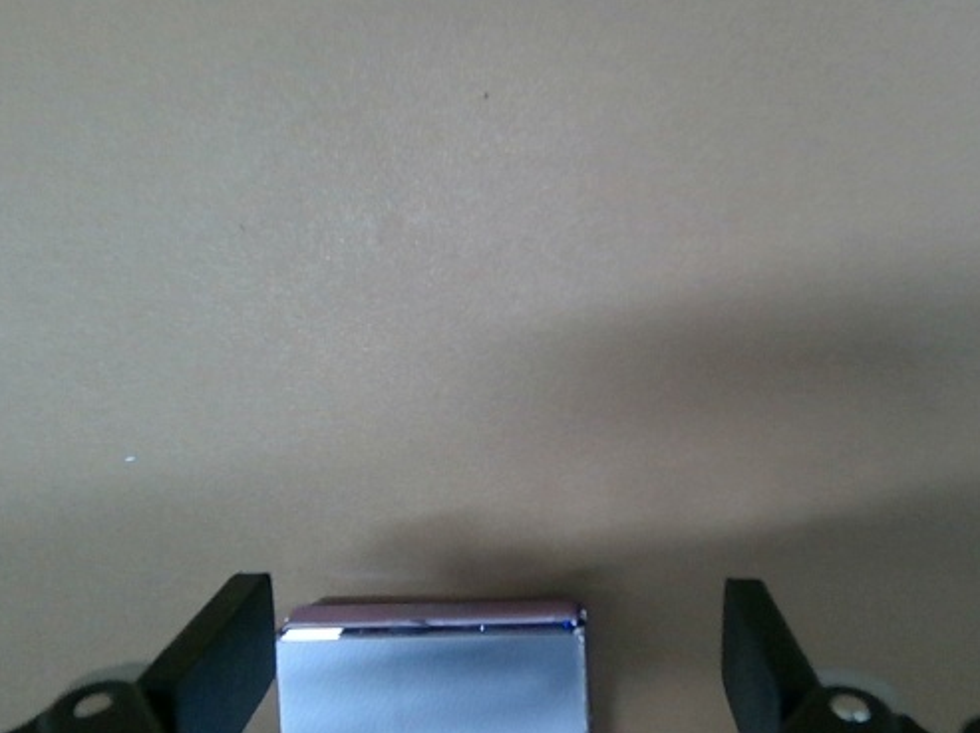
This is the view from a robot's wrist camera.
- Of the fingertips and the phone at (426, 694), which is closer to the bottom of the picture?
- the phone at (426, 694)
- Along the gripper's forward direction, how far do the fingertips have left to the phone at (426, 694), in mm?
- 14 millimetres
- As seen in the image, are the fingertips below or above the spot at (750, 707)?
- above
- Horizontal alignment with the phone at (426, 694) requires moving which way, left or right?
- left
